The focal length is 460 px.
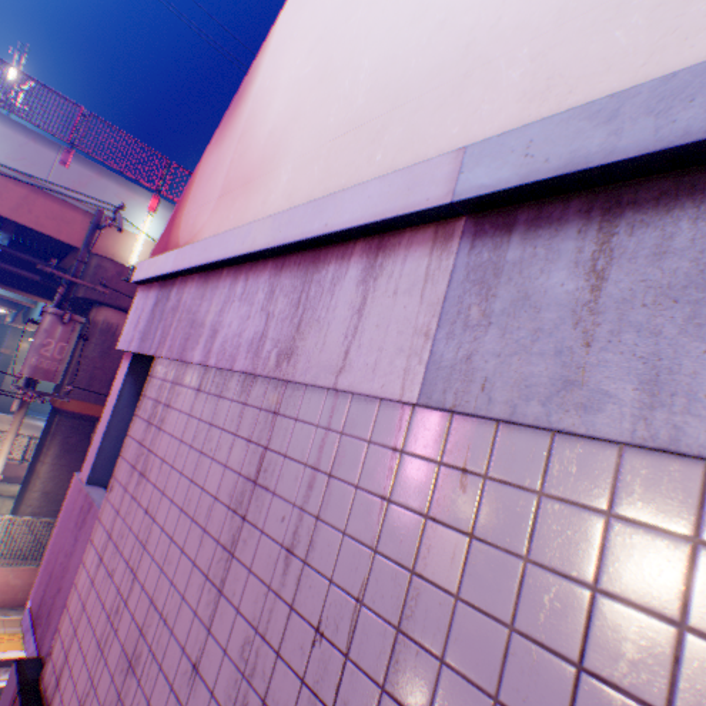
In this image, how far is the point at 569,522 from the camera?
90 centimetres

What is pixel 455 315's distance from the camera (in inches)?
50.1

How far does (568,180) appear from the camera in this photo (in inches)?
42.6

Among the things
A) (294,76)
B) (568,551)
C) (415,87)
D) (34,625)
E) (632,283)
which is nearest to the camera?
(568,551)

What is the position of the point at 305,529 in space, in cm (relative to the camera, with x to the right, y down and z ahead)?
(-15, 57, 147)

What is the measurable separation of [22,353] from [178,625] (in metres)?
43.9

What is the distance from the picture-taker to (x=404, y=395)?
1317mm

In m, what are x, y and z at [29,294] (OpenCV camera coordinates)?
(-11.21, -2.02, 16.08)

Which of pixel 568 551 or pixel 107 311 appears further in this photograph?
pixel 107 311

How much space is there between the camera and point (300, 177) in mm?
2368

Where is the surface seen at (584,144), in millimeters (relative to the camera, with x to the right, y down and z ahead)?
(534, -480, 1052)

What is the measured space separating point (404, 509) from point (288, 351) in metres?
0.88

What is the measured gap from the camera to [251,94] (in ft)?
11.4

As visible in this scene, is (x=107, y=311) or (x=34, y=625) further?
(x=107, y=311)

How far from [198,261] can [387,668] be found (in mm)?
2424

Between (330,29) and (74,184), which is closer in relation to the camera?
(330,29)

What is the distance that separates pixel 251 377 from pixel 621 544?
1583 mm

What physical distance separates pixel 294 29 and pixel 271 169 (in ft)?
4.20

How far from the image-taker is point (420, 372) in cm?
130

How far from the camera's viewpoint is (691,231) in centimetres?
89

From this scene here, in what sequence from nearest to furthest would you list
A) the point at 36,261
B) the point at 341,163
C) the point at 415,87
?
the point at 415,87, the point at 341,163, the point at 36,261

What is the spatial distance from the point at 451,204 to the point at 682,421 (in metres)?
0.82

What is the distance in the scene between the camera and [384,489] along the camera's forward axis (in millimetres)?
1282
